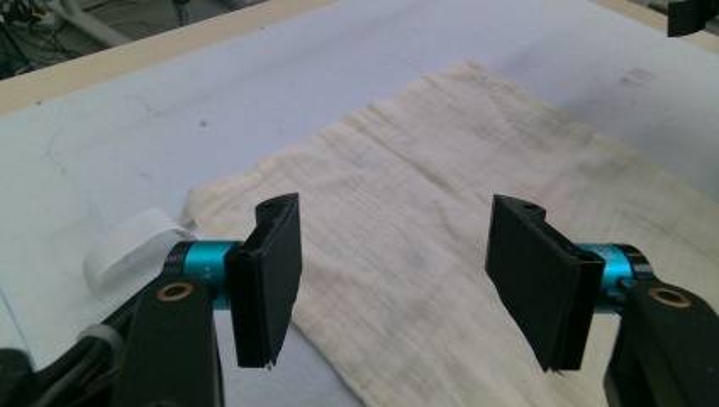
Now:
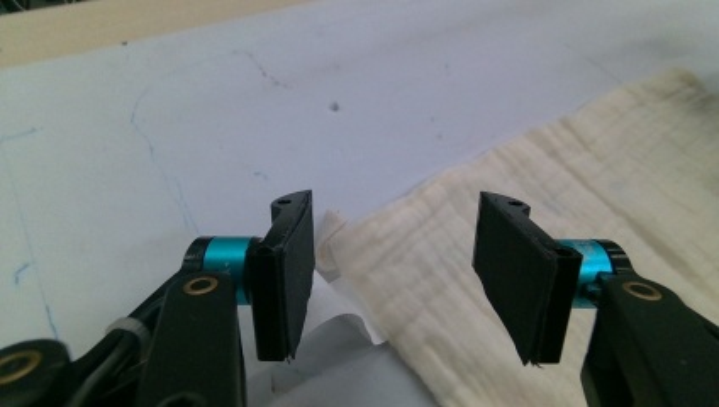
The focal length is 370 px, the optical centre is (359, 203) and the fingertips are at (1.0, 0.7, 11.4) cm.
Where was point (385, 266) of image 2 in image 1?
[224, 212]
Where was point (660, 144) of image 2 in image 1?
[445, 112]
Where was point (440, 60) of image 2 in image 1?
[286, 79]
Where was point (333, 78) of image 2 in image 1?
[202, 104]
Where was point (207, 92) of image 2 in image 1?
[105, 127]
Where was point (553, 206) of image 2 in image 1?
[358, 162]
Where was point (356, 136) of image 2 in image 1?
[217, 140]
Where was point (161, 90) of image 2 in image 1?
[70, 131]
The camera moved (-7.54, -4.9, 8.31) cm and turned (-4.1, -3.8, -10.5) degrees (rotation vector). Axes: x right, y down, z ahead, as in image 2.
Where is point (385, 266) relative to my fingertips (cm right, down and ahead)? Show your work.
Match in image 1: (224, 212)
Lens distortion: small
Without the rotation = (224, 212) rotated by (4.1, 3.8, 10.5) degrees = (254, 164)
Shift in x = 254 - 385 = -131 px
Pixels from centre = 254 - 359 = -105 px
Depth = (focal length · move right - pixels from centre · move ahead) / shift = (370 · (-7.54) - (-105) · 8.31) / (-131) = (-2789.8 - (-872.55)) / (-131) = -1917.25 / (-131) = 14.6 cm
Right of the camera = (x - centre x) · depth / focal length = (385 - 359) · 14.6 / 370 = 1.0 cm
Down from the camera = (y - centre y) · depth / focal length = (266 - 203) · 14.6 / 370 = 2.5 cm
Offset = (right, down, depth) - fingertips = (1.0, 2.5, 14.6) - (1.0, 0.7, 11.4) = (0.0, 1.8, 3.2) cm
If I closed now, would that point be between the fingertips? no
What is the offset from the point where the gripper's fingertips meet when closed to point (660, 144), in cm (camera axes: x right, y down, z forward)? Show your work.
Match in image 1: (445, 112)
Lens distortion: small
Without the rotation = (445, 112) rotated by (4.1, 3.8, 10.5) degrees = (491, 102)
Shift in x = 491 - 660 = -169 px
Pixels from centre = 491 - 359 = 132 px
Depth = (focal length · move right - pixels from centre · move ahead) / shift = (370 · (-7.54) - 132 · 8.31) / (-169) = (-2789.8 - 1096.92) / (-169) = -3886.72 / (-169) = 23.0 cm
Right of the camera ≈ 19.0 cm
Down from the camera ≈ -3.7 cm
Offset = (right, down, depth) - fingertips = (19.0, -3.7, 23.0) - (1.0, 0.7, 11.4) = (18.0, -4.4, 11.6) cm
If I closed now, would that point be between the fingertips? no
